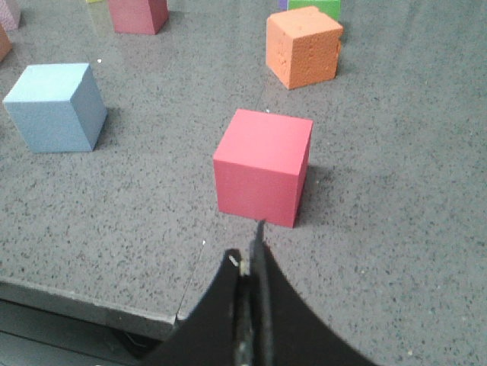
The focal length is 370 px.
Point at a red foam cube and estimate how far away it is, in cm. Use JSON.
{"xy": [261, 155], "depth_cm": 26.2}
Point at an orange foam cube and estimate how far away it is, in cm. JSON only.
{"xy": [303, 36], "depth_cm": 38.2}
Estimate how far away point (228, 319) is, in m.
0.076
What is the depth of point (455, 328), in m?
0.235
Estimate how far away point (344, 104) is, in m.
0.402
